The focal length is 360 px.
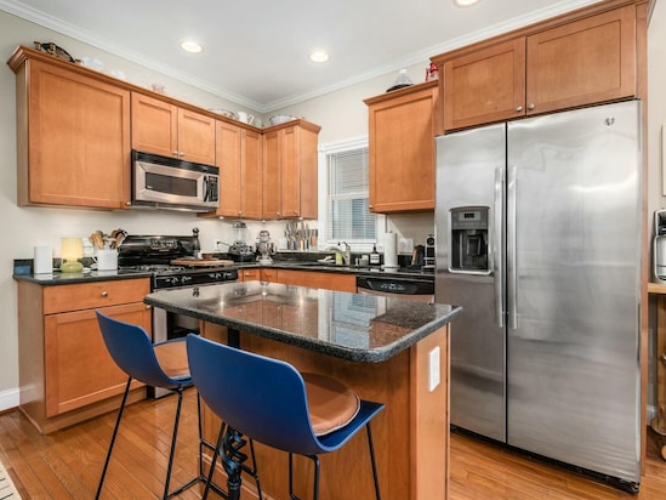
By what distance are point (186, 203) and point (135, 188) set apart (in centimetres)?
48

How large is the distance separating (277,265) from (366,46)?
215 cm

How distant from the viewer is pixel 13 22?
2.50m

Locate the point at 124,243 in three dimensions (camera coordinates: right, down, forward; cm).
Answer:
(-184, -6, 308)

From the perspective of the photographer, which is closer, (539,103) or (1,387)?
(539,103)

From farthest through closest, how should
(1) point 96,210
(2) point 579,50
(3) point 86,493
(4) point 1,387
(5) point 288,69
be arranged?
(5) point 288,69 → (1) point 96,210 → (4) point 1,387 → (2) point 579,50 → (3) point 86,493

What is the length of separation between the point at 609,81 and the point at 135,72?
11.8 ft

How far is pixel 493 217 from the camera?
7.08ft

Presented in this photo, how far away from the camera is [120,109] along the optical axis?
281cm

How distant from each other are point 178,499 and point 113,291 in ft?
4.73

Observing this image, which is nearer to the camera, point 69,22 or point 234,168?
point 69,22

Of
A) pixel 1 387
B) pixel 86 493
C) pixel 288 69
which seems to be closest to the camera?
pixel 86 493

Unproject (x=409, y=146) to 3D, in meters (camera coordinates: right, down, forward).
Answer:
(0.62, -0.86, 3.00)

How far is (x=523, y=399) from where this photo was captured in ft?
6.85

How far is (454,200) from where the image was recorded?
2.31 m

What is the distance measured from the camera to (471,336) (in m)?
2.24

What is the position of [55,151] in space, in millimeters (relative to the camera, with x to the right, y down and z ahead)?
(-1983, -705, 2457)

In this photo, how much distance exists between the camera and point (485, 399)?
7.25ft

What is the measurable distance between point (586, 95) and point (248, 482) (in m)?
2.56

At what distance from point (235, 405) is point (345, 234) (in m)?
3.17

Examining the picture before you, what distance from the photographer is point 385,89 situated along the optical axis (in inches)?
142

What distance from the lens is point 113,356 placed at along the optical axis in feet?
4.40

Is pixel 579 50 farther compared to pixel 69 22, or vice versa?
pixel 69 22
